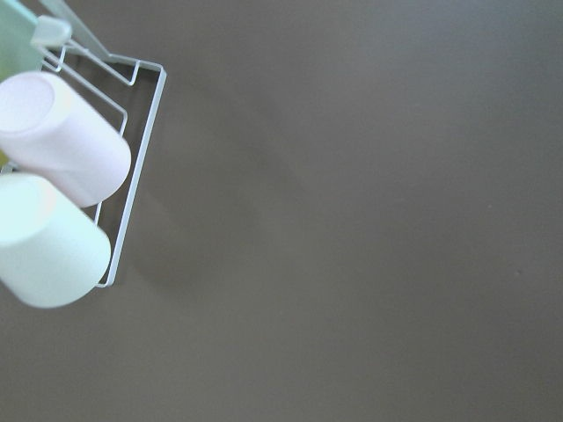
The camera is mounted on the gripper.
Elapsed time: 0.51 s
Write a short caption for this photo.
Two pale cups on a white wire rack.
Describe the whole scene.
A white wire rack stands at the upper left of a plain, dark grey-brown surface. Two pale cups, one pinkish and one with a slight mint tint, lie tilted on the rack with their bases facing up and to the left. The rest of the surface is empty.
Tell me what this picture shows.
It shows two light-coloured cups resting on a white wire rack at the left side of a bare, dark surface.
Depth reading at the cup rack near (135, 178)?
42.4 cm
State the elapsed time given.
0.51 s
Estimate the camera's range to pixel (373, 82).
43.5 cm
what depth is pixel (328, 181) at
42.3 cm
